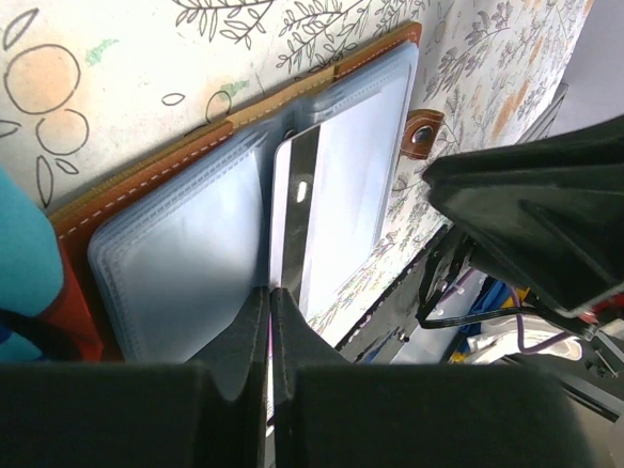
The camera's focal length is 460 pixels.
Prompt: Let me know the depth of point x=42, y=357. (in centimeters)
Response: approx. 6.6 cm

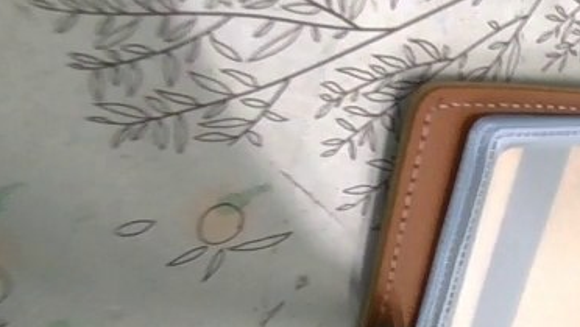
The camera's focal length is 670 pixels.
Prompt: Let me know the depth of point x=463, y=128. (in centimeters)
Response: approx. 12.7 cm

